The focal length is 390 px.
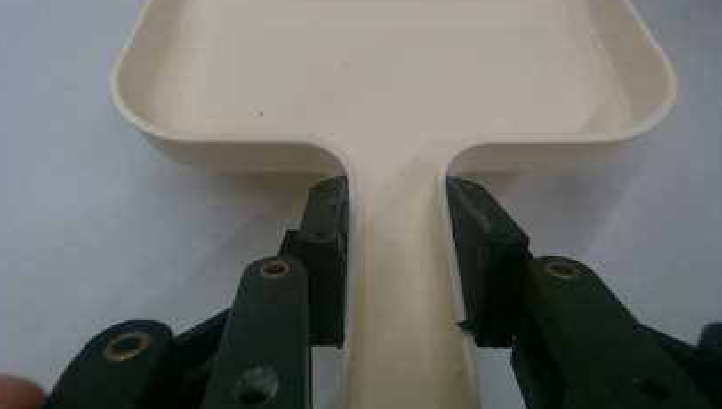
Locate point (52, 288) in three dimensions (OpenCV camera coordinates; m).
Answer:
(-0.105, 0.029, 0.129)

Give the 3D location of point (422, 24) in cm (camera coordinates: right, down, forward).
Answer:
(2.4, -7.1, 15.1)

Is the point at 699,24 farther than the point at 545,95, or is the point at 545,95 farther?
the point at 699,24

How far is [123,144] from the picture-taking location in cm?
15.7

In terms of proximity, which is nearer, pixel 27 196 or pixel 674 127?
pixel 27 196

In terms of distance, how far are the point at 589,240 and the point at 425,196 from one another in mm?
79

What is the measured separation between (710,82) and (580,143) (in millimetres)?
147

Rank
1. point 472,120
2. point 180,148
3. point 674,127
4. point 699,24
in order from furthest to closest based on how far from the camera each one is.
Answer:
point 699,24 > point 674,127 > point 472,120 > point 180,148

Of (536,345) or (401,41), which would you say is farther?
(401,41)

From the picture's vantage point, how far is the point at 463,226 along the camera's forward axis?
0.082 m

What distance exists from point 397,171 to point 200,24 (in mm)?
106

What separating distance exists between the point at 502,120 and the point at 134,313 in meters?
0.136

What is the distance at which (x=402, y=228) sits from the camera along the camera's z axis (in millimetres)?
102

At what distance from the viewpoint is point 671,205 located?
15.3cm

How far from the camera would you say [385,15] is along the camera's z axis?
155 mm

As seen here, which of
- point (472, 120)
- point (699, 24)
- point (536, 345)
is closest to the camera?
point (536, 345)

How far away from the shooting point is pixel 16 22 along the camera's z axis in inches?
7.33

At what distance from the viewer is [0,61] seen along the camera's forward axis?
174 mm

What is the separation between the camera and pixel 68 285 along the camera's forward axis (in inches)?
5.12

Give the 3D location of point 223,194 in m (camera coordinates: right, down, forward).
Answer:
(-0.053, -0.004, 0.149)

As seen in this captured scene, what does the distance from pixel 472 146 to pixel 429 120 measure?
31mm

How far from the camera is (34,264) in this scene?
13.2 centimetres

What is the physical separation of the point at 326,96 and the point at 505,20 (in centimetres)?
7.9
